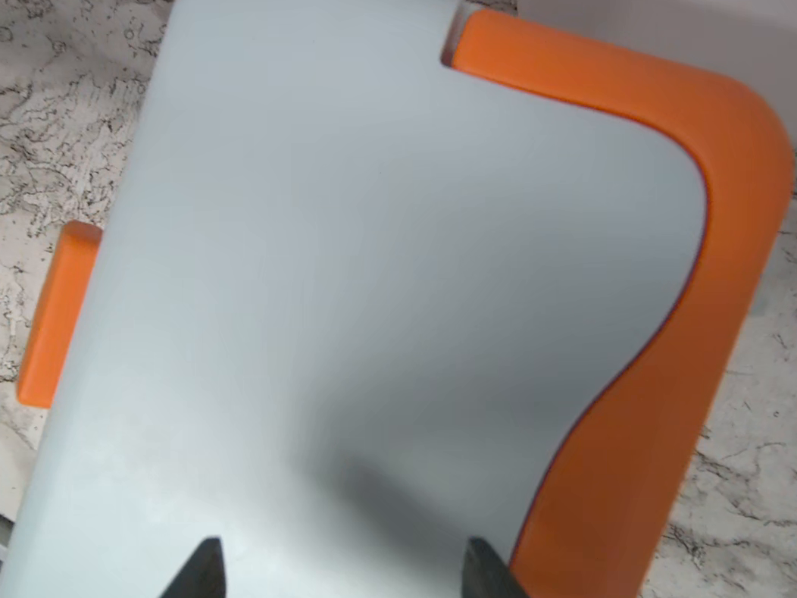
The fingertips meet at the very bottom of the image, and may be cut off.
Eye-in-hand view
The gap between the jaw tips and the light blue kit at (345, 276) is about 58 mm.
